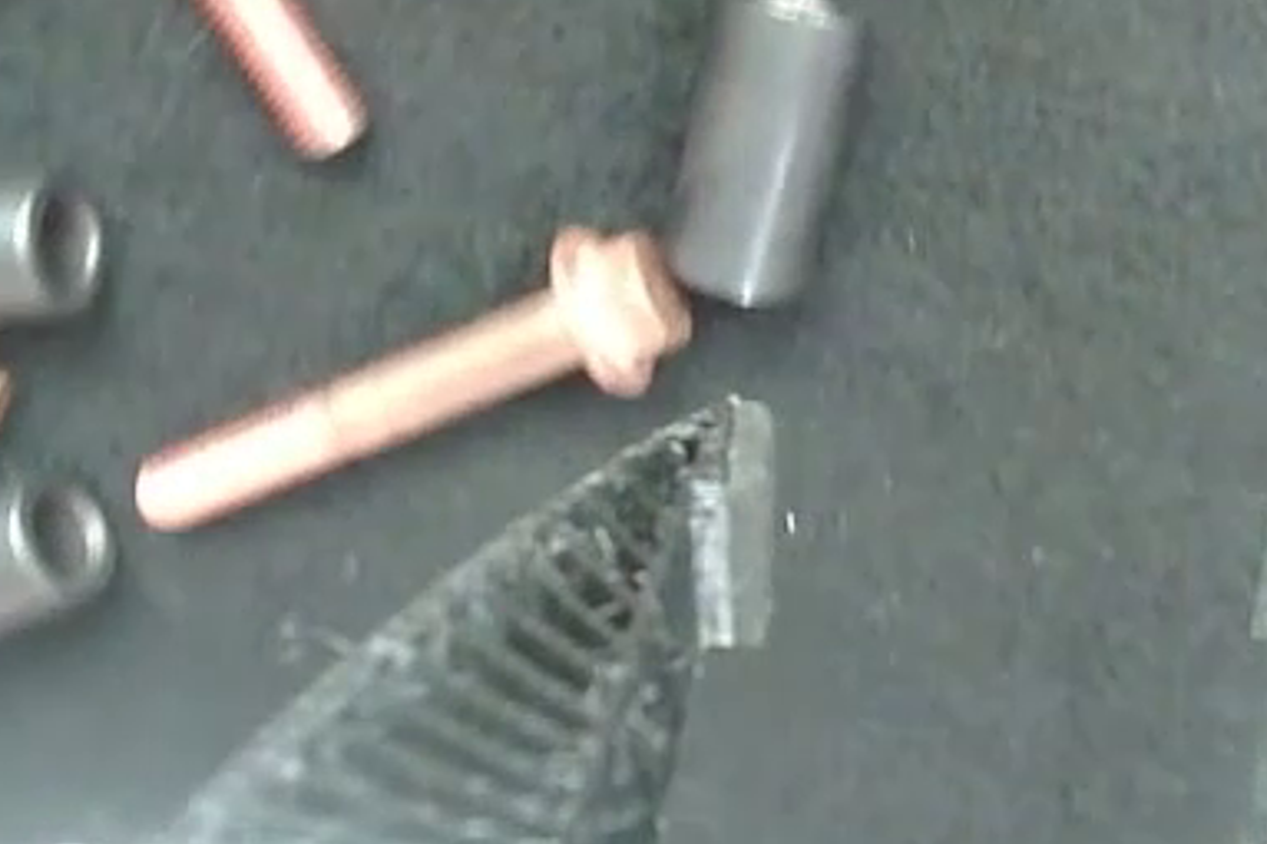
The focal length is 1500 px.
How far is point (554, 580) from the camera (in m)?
0.11
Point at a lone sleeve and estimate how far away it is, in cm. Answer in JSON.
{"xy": [762, 143], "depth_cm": 17.6}
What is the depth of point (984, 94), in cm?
18.1
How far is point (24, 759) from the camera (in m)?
0.21
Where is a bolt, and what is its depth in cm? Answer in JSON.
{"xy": [398, 392], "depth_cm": 18.5}
